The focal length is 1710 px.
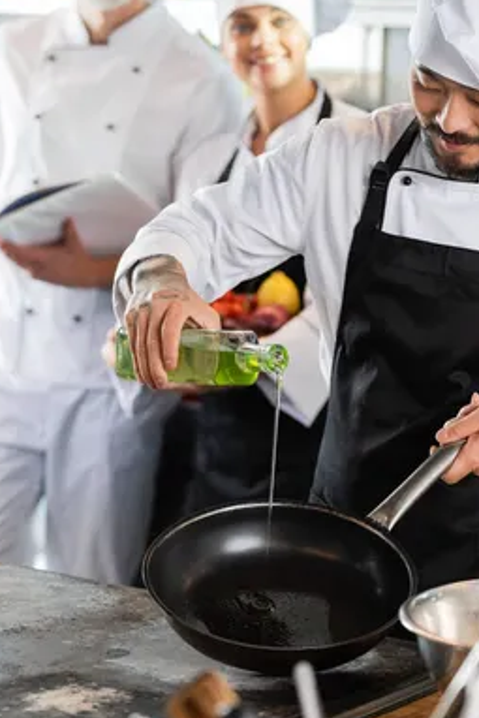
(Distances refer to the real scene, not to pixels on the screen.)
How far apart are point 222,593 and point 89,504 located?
73.2 inches

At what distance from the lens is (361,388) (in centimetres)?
255

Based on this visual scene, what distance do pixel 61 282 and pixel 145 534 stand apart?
0.62m

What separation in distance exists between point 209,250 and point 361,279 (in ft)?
0.81

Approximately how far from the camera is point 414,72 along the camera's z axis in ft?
8.01

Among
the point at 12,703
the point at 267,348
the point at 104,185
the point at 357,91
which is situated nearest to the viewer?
the point at 12,703

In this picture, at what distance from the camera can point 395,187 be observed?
257 centimetres

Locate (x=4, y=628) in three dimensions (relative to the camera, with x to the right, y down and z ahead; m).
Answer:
(-0.29, 0.33, 2.15)

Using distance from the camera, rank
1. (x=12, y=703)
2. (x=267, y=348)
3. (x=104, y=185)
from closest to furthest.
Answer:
(x=12, y=703) < (x=267, y=348) < (x=104, y=185)

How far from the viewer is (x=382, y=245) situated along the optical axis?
2571mm

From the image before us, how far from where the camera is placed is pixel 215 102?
12.7 ft

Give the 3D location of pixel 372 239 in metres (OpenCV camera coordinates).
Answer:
(0.20, -0.18, 2.58)

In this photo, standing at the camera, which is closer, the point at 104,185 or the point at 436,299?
the point at 436,299

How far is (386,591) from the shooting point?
2036 millimetres

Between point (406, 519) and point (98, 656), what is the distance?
63cm

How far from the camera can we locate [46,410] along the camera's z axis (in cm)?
387

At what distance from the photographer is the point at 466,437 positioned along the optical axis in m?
2.20

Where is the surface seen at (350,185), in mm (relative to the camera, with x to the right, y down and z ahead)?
(171, -268, 2629)

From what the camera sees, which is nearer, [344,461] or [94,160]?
[344,461]

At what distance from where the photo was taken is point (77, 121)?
394 centimetres

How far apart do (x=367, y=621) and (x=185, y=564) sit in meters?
0.23

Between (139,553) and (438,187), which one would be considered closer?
(438,187)

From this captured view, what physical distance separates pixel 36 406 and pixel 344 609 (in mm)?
1931
